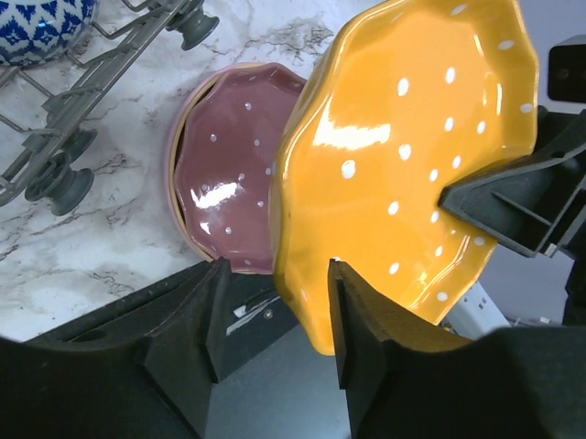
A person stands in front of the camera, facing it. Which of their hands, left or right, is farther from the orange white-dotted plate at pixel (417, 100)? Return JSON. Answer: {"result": "right"}
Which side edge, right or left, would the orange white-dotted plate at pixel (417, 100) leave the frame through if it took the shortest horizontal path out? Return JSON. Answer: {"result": "right"}
